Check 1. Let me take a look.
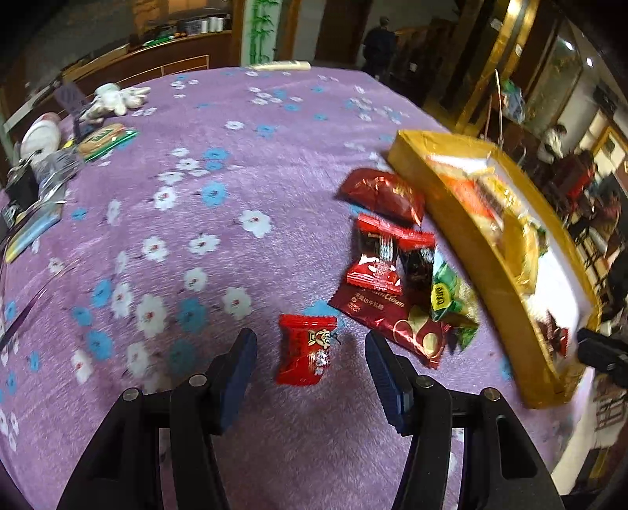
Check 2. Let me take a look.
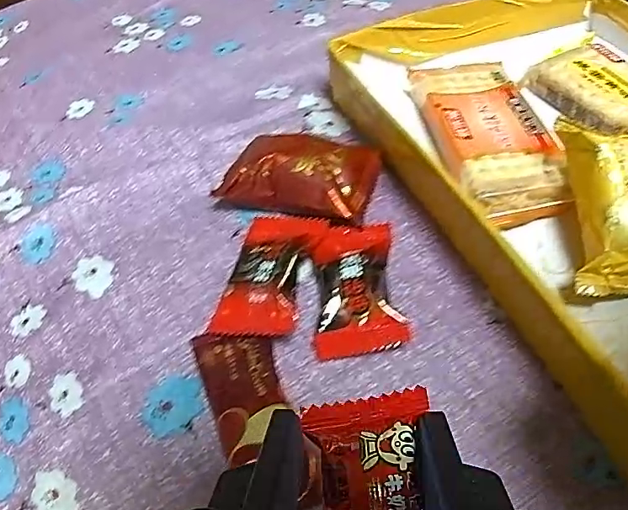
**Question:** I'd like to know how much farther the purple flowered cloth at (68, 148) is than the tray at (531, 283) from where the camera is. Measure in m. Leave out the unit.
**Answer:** 0.146

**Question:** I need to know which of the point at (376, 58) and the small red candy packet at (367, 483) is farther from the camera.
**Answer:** point at (376, 58)

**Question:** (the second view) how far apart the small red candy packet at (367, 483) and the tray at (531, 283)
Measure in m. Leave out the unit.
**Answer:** 0.098

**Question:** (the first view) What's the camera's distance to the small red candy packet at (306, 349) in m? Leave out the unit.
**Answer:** 0.120

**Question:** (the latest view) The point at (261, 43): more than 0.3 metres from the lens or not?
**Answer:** Yep.

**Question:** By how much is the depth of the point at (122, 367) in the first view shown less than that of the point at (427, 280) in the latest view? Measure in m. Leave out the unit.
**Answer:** 0.121

